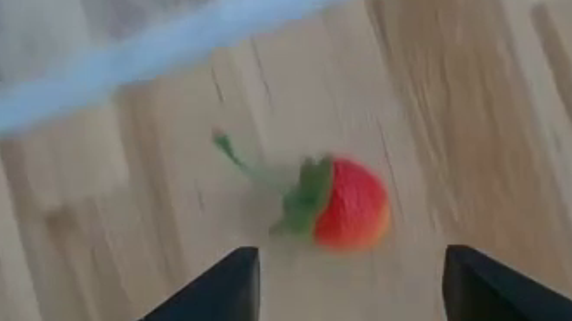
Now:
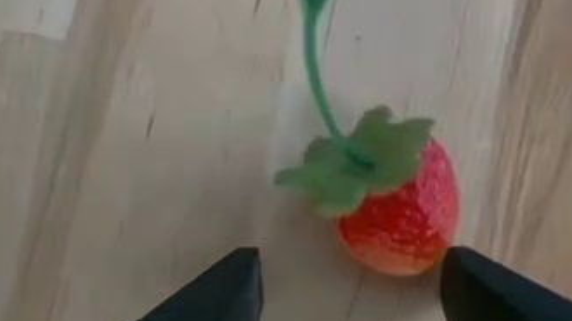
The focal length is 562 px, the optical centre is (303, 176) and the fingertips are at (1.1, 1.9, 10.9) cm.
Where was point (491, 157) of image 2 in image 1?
[401, 107]
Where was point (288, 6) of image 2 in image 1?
[238, 89]
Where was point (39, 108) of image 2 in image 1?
[136, 222]
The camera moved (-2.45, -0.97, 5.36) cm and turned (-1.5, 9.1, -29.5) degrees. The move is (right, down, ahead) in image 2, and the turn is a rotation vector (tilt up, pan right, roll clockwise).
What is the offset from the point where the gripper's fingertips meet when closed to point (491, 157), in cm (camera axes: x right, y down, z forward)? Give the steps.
Match in image 1: (401, 107)
Lens distortion: small
With the camera's turn undone = (401, 107) rotated by (1.5, -9.1, 29.5) degrees = (339, 128)
Parallax in x = 339 - 491 = -152 px
Pixels from centre = 339 - 303 = 36 px
Depth = (focal length × move right - pixels from centre × move ahead) / parallax = (562 × (-2.45) - 36 × 5.36) / (-152) = (-1376.9 - 192.96) / (-152) = -1569.86 / (-152) = 10.3 cm
Right of the camera = (x - centre x) × depth / focal length = (491 - 303) × 10.3 / 562 = 3.4 cm
Down from the camera = (y - centre y) × depth / focal length = (157 - 176) × 10.3 / 562 = -0.3 cm
From the fingertips = (right, down, depth) - fingertips = (3.4, -0.3, 10.3) - (1.1, 1.9, 10.9) = (2.3, -2.2, -0.6) cm
If I closed now, would that point be between the fingertips? no
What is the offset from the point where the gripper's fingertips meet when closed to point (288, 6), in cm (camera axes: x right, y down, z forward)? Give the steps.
Match in image 1: (238, 89)
Lens distortion: small
With the camera's turn undone = (238, 89) rotated by (1.5, -9.1, 29.5) degrees = (206, 28)
Parallax in x = 206 - 288 = -82 px
Pixels from centre = 206 - 303 = -97 px
Depth = (focal length × move right - pixels from centre × move ahead) / parallax = (562 × (-2.45) - (-97) × 5.36) / (-82) = (-1376.9 - (-519.92)) / (-82) = -856.98 / (-82) = 10.5 cm
Right of the camera = (x - centre x) × depth / focal length = (288 - 303) × 10.5 / 562 = -0.3 cm
Down from the camera = (y - centre y) × depth / focal length = (6 - 176) × 10.5 / 562 = -3.2 cm
From the fingertips = (right, down, depth) - fingertips = (-0.3, -3.2, 10.5) - (1.1, 1.9, 10.9) = (-1.4, -5.1, -0.4) cm
If I closed now, would that point be between the fingertips? no
